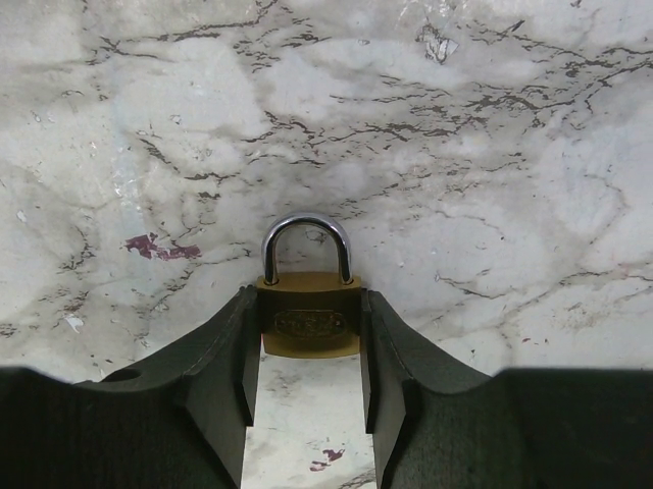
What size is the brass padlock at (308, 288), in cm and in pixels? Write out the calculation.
True size ≈ 5.4 cm
Edge pixels: (308, 212), (308, 358)
Size in pixels = 358 - 212 = 146 px
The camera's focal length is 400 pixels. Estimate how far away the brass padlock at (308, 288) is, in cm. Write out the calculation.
Distance = focal length × true size / size in pixels = 400 × 5.4 / 146 = 14.8 cm
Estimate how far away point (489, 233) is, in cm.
14.4
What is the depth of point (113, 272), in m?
0.14
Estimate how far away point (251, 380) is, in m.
0.12
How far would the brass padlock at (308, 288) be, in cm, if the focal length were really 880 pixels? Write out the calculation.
Distance = focal length × true size / size in pixels = 880 × 5.4 / 146 = 32.5 cm
